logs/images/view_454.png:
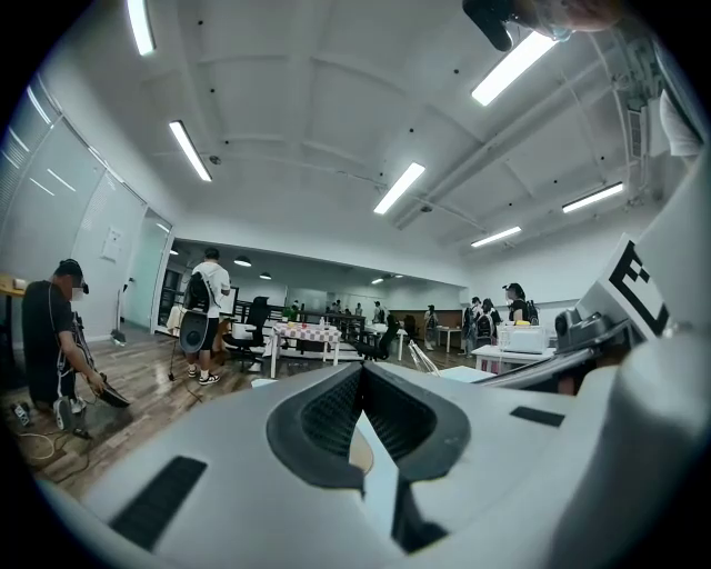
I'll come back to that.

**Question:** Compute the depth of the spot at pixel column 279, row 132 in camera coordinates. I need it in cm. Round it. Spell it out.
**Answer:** One hundred ninety-seven centimetres

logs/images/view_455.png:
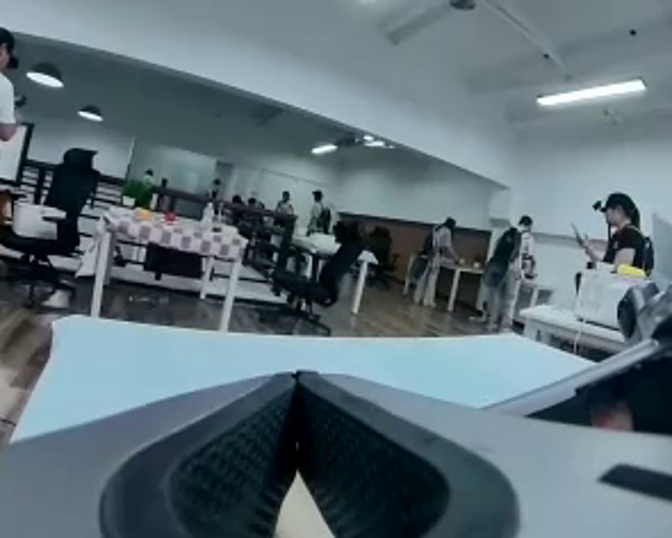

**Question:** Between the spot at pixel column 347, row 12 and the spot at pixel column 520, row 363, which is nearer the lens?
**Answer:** The spot at pixel column 520, row 363

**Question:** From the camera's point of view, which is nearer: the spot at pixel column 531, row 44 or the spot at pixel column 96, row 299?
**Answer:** The spot at pixel column 96, row 299

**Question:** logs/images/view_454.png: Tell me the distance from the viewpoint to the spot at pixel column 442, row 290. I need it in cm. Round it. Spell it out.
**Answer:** Five hundred thirteen centimetres

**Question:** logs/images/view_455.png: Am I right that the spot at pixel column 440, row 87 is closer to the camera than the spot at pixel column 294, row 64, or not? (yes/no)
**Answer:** No

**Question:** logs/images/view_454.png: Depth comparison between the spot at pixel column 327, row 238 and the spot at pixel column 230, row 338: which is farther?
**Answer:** The spot at pixel column 327, row 238

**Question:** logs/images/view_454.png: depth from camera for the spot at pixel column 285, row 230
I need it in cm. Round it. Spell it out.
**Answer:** Three hundred twenty-five centimetres

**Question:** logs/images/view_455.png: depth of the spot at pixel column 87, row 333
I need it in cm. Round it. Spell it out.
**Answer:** Forty-two centimetres

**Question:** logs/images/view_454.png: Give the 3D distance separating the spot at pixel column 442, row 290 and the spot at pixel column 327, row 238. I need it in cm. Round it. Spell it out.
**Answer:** Four hundred centimetres

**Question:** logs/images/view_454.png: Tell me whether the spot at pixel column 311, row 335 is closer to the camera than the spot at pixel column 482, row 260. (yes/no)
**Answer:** Yes

